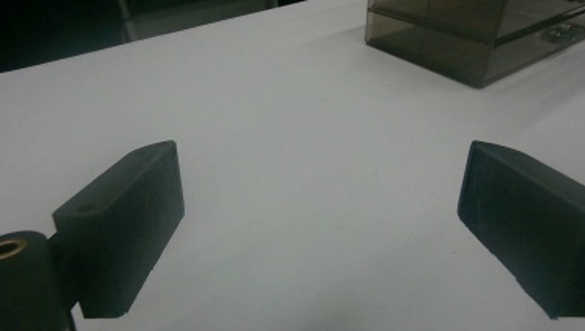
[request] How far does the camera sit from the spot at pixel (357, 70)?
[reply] Estimated at 30.1 centimeters.
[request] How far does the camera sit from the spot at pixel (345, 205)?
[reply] Estimated at 17.1 centimeters.
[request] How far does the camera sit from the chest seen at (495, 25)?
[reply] Estimated at 23.2 centimeters.
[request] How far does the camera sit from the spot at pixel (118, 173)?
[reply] Estimated at 7.9 centimeters.
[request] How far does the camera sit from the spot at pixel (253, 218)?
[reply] Estimated at 16.8 centimeters.
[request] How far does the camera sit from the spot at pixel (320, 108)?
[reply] Estimated at 25.2 centimeters.
